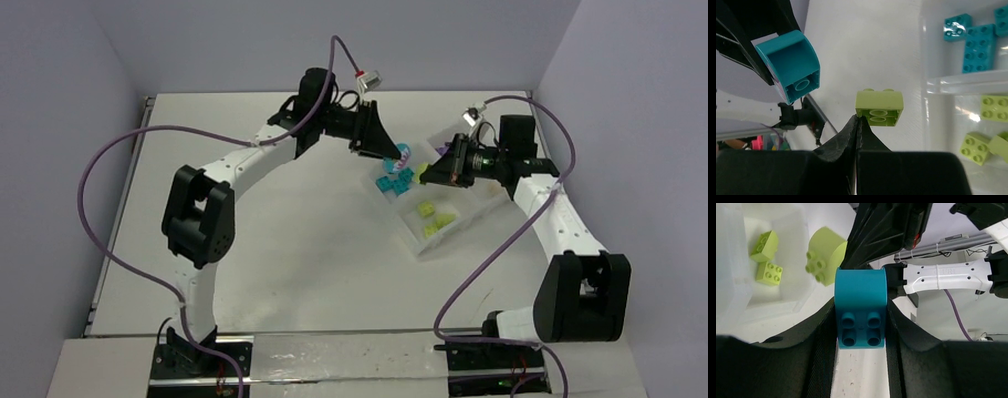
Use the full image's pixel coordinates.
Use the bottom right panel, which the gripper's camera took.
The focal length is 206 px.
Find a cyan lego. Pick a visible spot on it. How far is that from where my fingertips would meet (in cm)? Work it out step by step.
Where the fingertips would meet: at (862, 300), depth ≈ 14.9 cm
Cyan lego: at (860, 300), depth ≈ 12.1 cm
Ahead = object depth - fingertip depth = 12.1 - 14.9 = -2.8 cm
Right of the fingertips ≈ 0.0 cm
Down from the fingertips ≈ -0.3 cm
Total distance = √(ahead² + right² + down²) = √((-2.8)² + 0.0² + (-0.3)²) = 2.8 cm
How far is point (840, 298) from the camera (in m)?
0.121
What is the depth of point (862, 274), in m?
0.127
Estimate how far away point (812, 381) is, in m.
0.075
